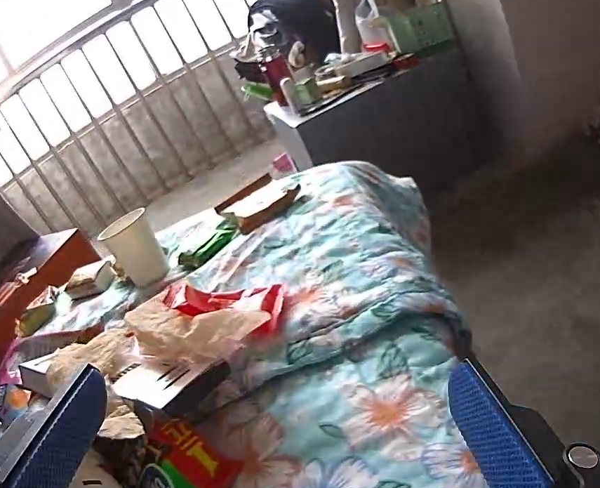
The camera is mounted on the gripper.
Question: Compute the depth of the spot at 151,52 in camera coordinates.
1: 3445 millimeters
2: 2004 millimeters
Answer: 2

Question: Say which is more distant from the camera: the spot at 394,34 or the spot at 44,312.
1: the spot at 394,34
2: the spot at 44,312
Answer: 1

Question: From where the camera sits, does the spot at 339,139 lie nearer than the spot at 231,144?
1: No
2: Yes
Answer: 2

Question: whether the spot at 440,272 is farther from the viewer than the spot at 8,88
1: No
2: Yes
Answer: 1

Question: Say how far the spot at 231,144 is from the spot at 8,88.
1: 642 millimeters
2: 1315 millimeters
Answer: 2

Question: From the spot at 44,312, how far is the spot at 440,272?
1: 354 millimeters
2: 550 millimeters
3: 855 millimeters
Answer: 3

